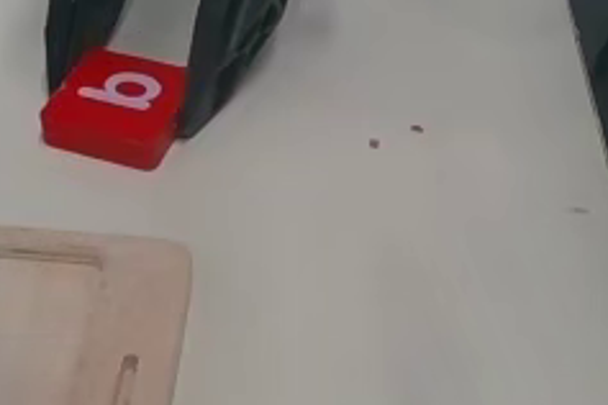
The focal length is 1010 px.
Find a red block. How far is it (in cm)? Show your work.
Location: (119, 101)
Edge pixels: (54, 93), (176, 122)
Span in the image = sqrt((176 - 54)**2 + (122 - 93)**2) = 125 px
Actual span ~ 3.2 cm
Depth = focal length * actual span / span in the image = 1010 * 3.2 / 125 = 25.9 cm
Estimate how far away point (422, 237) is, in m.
0.225
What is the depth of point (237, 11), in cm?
24.7
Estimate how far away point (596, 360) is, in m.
0.201
